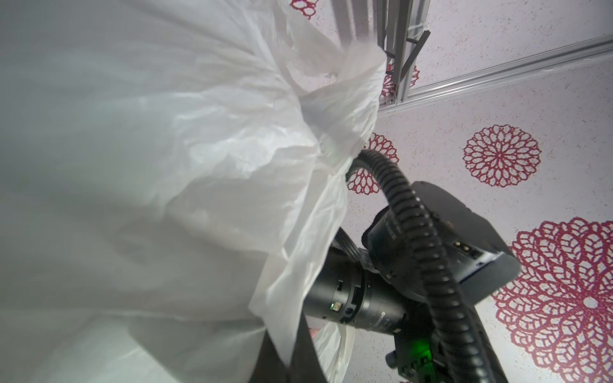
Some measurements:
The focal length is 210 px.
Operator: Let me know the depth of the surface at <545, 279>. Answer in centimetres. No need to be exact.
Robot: Roughly 56 cm.
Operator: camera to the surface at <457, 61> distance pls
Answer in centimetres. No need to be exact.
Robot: Around 59 cm.
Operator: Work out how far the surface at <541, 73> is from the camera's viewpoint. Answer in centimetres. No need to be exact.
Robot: Approximately 61 cm.
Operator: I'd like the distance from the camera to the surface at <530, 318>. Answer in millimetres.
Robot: The surface at <530, 318> sits about 558 mm away.
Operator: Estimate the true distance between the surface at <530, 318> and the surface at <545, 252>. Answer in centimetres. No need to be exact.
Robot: It's about 17 cm.
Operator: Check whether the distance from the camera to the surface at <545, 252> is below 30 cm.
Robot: nope
